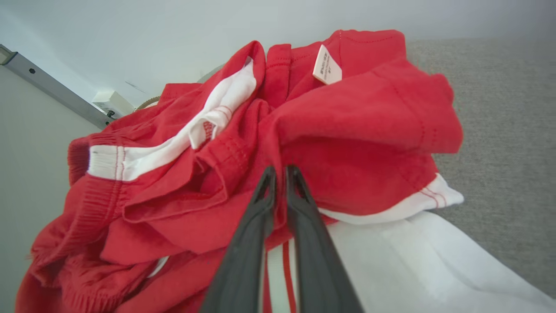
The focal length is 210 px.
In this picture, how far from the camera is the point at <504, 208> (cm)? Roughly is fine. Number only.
10
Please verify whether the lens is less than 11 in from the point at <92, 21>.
no
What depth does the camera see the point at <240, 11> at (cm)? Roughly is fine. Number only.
33
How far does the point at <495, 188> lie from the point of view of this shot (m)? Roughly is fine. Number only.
0.11
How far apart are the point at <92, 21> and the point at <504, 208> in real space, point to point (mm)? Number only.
632
